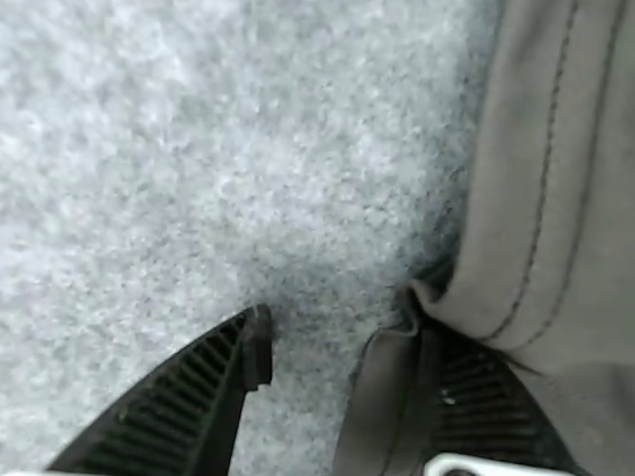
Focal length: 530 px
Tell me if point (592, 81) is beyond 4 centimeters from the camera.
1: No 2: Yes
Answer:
2
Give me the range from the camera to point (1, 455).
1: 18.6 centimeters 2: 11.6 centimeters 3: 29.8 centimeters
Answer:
2
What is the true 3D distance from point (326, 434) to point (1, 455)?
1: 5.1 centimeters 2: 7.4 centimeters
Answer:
2
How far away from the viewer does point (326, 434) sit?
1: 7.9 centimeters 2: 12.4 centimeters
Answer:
2
